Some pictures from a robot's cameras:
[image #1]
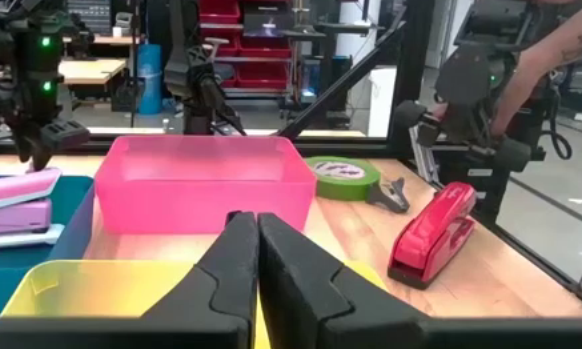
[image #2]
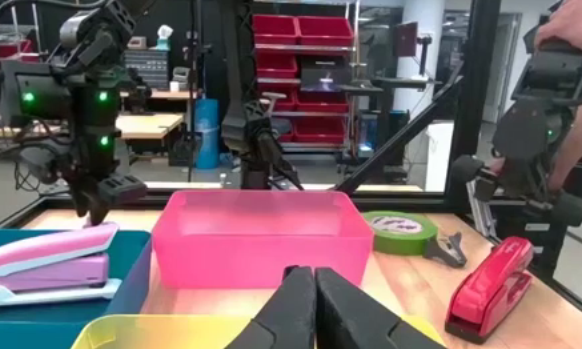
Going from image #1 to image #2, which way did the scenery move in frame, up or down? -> down
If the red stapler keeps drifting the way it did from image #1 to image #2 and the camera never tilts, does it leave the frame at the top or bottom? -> bottom
